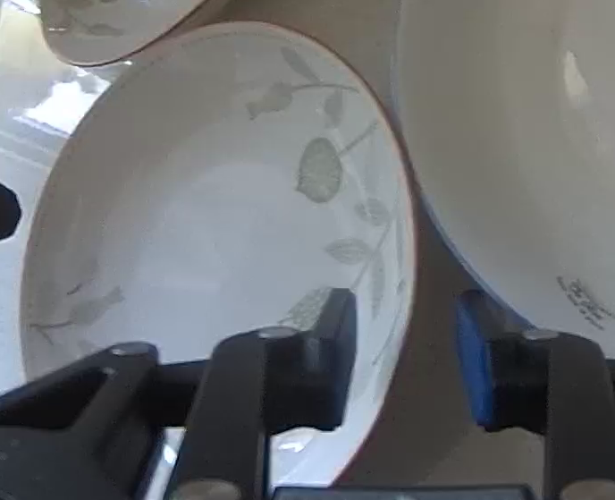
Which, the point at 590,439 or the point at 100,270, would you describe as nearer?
the point at 590,439

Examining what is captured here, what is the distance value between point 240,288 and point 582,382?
17.6 cm

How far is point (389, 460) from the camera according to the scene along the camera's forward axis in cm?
20.2

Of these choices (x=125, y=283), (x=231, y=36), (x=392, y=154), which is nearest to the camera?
(x=392, y=154)

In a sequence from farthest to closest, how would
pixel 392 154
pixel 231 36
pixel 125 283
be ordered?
1. pixel 125 283
2. pixel 231 36
3. pixel 392 154

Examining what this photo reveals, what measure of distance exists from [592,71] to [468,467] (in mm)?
126

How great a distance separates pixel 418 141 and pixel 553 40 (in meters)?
0.06

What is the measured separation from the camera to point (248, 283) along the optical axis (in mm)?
242

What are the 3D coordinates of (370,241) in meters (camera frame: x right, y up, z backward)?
(0.020, 0.003, -0.207)

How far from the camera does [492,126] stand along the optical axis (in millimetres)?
186

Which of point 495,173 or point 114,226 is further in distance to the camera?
point 114,226

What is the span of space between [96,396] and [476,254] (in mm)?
115

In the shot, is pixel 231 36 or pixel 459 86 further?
pixel 231 36

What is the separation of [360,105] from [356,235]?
0.147 ft

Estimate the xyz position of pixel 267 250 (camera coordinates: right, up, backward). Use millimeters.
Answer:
(-15, 0, -240)

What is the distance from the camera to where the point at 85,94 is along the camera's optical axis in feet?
1.08

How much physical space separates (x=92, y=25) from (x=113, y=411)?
0.949 feet

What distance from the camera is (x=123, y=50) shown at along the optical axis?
0.29 m

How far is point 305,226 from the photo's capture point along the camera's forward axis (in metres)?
0.23

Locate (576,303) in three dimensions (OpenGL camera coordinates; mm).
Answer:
(68, -15, -158)

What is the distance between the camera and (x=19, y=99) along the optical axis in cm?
37.3

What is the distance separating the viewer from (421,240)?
8.16 inches

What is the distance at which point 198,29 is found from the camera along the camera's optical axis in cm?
23.7
